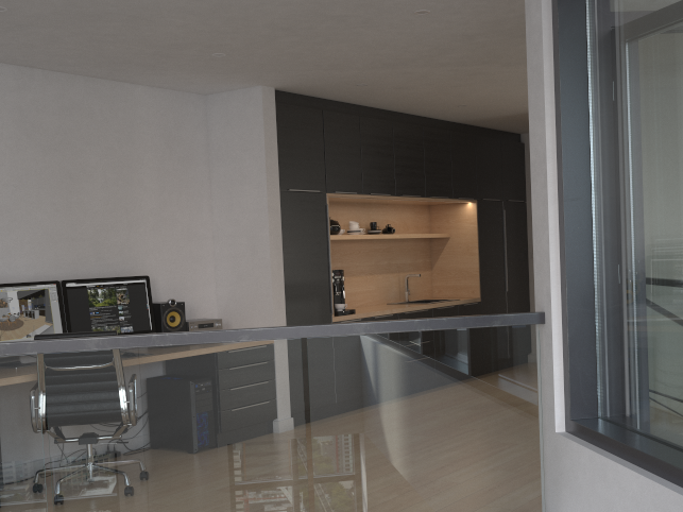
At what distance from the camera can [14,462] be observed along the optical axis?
3.66 meters

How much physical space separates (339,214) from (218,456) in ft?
18.0

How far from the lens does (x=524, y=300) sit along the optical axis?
10.9 meters

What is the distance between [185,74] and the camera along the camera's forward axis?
6.87 meters

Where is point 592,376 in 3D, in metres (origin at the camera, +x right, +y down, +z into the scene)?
(1.03, 0.50, 3.81)

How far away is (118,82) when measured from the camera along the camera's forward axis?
7.04m

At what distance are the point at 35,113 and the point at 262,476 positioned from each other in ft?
12.1

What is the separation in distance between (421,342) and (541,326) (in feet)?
1.77

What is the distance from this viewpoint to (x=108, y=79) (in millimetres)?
6941

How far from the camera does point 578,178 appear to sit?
3.81 m

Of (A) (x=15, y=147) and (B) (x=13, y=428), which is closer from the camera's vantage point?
(B) (x=13, y=428)

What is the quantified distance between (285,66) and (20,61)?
1714mm

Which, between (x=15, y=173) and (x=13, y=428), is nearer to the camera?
(x=13, y=428)

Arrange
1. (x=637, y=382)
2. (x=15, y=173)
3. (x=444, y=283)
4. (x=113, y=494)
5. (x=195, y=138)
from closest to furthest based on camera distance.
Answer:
1. (x=637, y=382)
2. (x=113, y=494)
3. (x=15, y=173)
4. (x=195, y=138)
5. (x=444, y=283)

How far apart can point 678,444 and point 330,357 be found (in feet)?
4.59

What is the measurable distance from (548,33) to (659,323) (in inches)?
51.8

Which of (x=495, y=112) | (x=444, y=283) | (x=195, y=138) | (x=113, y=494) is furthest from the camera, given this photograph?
(x=444, y=283)

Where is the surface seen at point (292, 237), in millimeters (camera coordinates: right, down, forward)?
(-388, -146, 7610)

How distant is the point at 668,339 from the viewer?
320 cm

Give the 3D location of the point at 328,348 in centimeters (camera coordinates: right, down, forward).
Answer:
(-5, 38, 383)

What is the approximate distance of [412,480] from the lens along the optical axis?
12.7 ft

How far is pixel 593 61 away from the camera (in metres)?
3.76

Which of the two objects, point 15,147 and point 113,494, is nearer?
point 113,494
